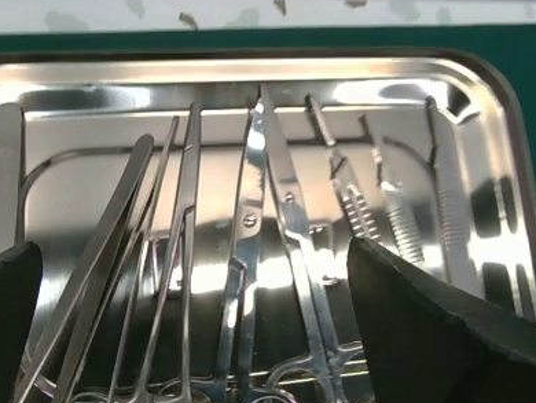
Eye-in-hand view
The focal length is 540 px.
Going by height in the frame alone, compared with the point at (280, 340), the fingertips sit higher.
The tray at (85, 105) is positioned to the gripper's left.
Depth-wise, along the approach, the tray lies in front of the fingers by 76 mm.
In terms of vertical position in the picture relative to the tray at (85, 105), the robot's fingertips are further down.
